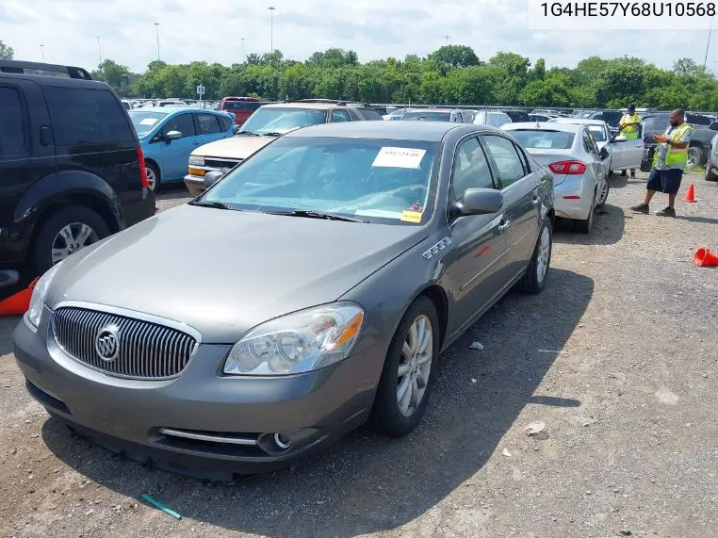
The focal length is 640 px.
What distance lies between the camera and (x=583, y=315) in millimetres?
5848

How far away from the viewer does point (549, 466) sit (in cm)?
335

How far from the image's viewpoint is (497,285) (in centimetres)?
496

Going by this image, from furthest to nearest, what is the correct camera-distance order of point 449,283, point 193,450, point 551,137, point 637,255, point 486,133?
1. point 551,137
2. point 637,255
3. point 486,133
4. point 449,283
5. point 193,450

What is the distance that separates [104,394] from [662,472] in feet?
9.14

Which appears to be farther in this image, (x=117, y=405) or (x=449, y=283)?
(x=449, y=283)

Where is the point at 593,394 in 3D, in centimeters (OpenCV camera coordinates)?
(154, 82, 423)

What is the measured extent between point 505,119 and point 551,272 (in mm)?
17635

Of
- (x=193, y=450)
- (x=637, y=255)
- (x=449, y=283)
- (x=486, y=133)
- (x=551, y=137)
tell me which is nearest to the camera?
(x=193, y=450)

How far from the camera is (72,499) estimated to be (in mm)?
2934

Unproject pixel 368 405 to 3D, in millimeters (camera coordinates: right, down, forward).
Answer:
(48, 667, 3125)

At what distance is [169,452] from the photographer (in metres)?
2.79

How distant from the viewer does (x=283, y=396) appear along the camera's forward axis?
268cm

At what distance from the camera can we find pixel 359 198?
405cm

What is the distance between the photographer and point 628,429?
149 inches

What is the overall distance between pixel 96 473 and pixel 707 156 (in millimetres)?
21183

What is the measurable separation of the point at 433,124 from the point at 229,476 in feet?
10.2

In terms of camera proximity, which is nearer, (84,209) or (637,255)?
(84,209)

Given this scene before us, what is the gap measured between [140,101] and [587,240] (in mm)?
28568

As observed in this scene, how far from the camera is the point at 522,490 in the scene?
313 cm

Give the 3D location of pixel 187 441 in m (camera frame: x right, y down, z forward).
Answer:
(-0.76, 0.76, 2.80)

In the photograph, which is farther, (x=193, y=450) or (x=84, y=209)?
(x=84, y=209)

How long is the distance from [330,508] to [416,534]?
0.42 meters
